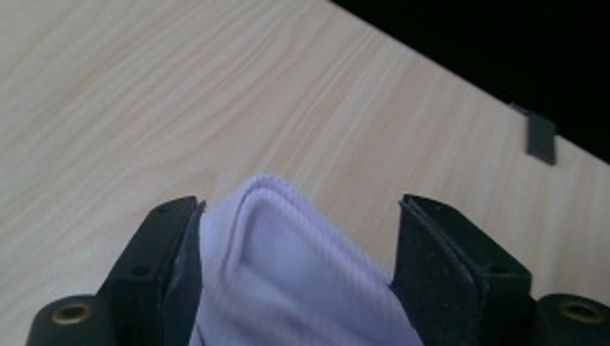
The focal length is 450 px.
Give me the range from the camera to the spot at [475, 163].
The depth is 28.8 centimeters.
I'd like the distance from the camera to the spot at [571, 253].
Roughly 26.6 centimeters from the viewpoint.
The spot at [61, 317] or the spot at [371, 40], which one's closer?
The spot at [61, 317] is closer.
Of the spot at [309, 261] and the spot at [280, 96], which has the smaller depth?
The spot at [309, 261], it seems.
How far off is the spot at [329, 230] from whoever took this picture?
20.6 centimeters from the camera.
